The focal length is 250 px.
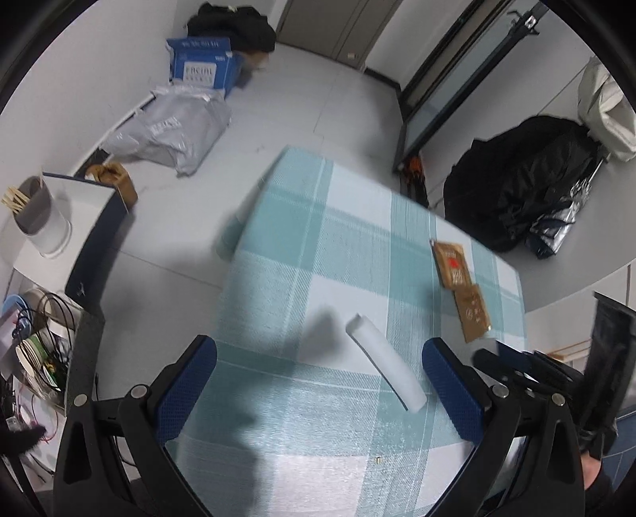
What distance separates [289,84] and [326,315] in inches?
53.85

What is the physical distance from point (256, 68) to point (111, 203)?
3.935ft

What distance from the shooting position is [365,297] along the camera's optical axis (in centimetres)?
19.6

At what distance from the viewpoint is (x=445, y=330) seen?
0.22 m

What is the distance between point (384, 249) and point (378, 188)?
76 millimetres

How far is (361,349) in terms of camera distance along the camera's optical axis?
6.98 inches

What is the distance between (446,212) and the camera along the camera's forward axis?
55.7 centimetres

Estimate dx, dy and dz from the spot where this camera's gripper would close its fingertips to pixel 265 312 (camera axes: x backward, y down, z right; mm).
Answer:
(-31, -6, -35)

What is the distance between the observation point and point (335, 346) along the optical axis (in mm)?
171

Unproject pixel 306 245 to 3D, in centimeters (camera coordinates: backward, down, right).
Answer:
(-19.4, -2.0, -0.8)

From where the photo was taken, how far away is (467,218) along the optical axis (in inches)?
18.41

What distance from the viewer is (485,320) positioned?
0.24 meters

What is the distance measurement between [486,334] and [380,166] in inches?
35.45

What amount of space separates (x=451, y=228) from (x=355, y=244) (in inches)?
6.29

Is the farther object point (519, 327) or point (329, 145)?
point (329, 145)

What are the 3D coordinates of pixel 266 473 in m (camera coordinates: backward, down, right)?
(-0.118, 0.133, -0.033)

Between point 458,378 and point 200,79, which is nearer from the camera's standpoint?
point 458,378

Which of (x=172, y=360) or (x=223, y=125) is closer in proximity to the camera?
(x=172, y=360)

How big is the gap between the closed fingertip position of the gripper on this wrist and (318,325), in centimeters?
4.2

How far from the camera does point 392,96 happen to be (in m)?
1.50

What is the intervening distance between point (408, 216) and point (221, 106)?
0.82 meters

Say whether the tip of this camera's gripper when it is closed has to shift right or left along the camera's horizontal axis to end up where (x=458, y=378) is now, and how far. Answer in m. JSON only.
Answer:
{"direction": "right", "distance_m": 0.052}

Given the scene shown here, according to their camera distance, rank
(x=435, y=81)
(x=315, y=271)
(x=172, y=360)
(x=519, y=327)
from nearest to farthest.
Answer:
(x=315, y=271) < (x=519, y=327) < (x=172, y=360) < (x=435, y=81)

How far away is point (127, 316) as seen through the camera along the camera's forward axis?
0.43 m

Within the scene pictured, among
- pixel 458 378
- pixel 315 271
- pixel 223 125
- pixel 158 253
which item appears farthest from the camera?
pixel 223 125

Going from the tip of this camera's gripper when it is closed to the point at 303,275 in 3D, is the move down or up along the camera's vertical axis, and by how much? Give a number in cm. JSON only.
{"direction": "up", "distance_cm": 3.1}

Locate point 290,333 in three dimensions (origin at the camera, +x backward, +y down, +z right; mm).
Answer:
(-163, 43, -18)
